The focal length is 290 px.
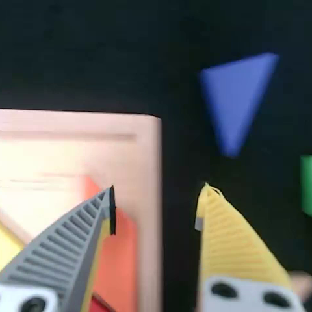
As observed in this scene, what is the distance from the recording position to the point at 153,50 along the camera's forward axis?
0.149 meters

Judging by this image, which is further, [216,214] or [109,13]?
[109,13]

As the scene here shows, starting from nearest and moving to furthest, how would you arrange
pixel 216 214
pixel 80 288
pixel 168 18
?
pixel 80 288 → pixel 216 214 → pixel 168 18

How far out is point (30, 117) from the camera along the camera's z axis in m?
0.128

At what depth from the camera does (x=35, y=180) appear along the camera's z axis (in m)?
0.130

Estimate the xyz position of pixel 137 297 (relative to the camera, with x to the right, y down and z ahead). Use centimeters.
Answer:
(-0.9, 7.0, 14.8)

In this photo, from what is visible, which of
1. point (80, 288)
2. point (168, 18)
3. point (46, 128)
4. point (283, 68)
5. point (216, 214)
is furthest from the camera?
point (283, 68)

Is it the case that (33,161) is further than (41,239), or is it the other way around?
(33,161)

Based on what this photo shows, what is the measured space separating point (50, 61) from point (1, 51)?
0.021m

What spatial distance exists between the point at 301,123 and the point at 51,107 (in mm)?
141

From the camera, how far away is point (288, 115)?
0.178 m

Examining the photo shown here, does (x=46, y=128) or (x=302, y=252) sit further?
(x=302, y=252)

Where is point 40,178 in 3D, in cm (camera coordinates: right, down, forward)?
(-5.2, 1.0, 13.0)

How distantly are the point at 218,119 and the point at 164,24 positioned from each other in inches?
2.23

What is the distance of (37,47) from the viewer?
13.1 centimetres

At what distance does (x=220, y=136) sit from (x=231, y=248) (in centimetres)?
8.0

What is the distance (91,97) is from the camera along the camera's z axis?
0.456ft

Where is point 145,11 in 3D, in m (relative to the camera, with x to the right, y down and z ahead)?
(-0.005, -0.072, 0.147)

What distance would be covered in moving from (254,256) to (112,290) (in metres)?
0.081

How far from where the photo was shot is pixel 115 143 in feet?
0.466

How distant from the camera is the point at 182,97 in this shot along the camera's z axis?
0.155m

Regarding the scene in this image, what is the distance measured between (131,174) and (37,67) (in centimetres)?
6.6

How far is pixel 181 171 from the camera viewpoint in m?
0.155
